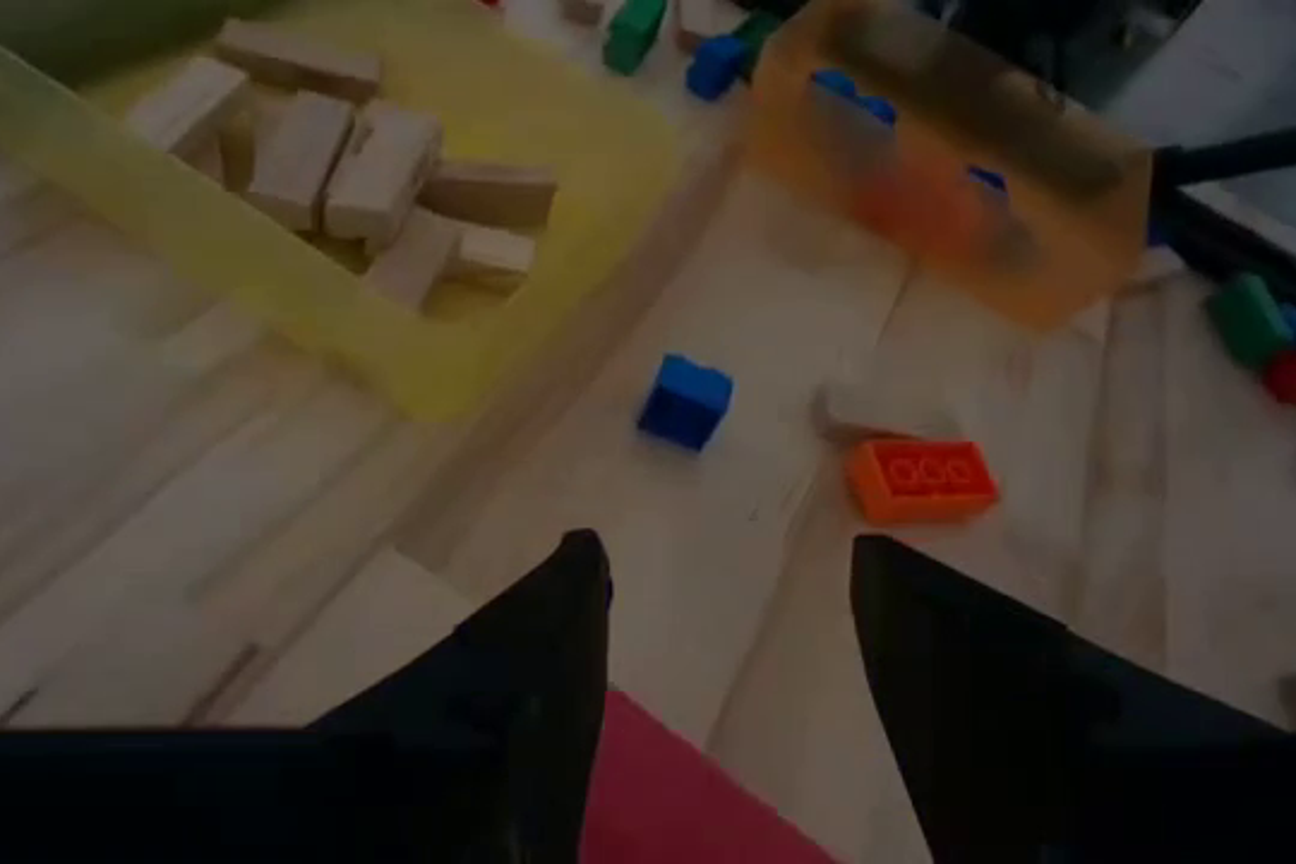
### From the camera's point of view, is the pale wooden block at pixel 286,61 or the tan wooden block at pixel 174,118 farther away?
The pale wooden block

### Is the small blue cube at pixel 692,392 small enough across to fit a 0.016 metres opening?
No

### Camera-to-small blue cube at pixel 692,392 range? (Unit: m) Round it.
0.32 metres

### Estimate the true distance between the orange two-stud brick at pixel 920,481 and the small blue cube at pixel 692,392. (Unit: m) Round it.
0.11 metres

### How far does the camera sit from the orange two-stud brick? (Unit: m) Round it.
0.35 metres

